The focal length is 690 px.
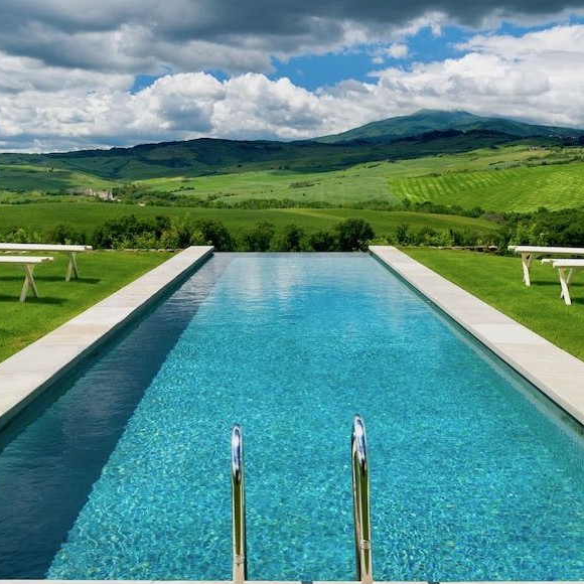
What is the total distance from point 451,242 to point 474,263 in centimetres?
703

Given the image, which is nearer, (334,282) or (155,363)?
(155,363)

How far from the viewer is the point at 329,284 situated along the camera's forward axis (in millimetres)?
15680

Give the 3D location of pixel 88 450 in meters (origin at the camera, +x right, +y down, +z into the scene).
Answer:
(-1.62, 1.26, 5.45)

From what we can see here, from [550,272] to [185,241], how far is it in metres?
13.2

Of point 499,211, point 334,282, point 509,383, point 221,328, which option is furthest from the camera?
point 499,211

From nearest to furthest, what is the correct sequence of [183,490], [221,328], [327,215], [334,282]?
[183,490] → [221,328] → [334,282] → [327,215]

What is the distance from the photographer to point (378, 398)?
22.6 feet

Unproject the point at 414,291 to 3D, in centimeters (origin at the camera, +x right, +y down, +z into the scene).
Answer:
(251, -1, 1411)

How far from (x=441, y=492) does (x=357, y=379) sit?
2.85 meters

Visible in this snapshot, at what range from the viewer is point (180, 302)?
1297 centimetres

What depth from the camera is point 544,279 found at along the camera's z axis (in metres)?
15.2

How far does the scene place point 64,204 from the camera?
205 ft

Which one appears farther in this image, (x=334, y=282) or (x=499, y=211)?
(x=499, y=211)

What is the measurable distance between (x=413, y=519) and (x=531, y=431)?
2.04 metres

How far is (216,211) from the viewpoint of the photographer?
59489mm

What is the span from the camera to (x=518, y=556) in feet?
12.8

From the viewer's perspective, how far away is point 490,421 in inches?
246

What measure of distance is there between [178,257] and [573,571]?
16.8 m

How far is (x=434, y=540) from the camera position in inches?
161

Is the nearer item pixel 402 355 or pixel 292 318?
pixel 402 355

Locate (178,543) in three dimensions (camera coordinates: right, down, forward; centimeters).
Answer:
(-67, 149, 406)

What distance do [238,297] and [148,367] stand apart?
559 centimetres
